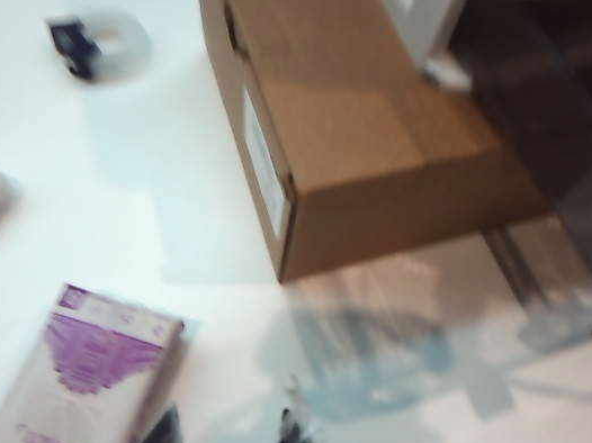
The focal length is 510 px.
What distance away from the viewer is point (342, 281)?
0.842 feet

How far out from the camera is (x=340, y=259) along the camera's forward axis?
248 mm

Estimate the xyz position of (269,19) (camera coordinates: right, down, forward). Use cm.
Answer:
(-1.1, -8.5, 21.5)

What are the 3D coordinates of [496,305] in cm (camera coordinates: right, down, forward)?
(10.0, 4.2, 25.8)

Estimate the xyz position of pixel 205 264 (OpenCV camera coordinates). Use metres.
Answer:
(-0.046, 0.022, 0.255)

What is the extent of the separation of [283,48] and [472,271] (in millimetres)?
147

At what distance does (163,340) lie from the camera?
20.5cm

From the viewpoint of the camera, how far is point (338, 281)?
256mm

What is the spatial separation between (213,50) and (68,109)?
91 mm

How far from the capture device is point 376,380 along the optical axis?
0.772 ft

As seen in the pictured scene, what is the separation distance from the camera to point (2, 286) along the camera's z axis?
0.241 meters

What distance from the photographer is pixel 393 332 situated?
0.810ft

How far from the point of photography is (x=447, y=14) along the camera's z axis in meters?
0.170

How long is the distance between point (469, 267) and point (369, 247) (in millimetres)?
59

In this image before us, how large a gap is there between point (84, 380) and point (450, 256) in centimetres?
18.3

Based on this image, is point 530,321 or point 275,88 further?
point 530,321

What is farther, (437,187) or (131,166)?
(131,166)

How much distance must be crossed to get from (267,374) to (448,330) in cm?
9.0

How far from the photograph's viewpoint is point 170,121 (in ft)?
0.972

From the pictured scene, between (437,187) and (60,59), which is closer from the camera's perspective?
(437,187)

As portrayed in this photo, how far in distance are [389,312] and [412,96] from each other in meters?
0.106
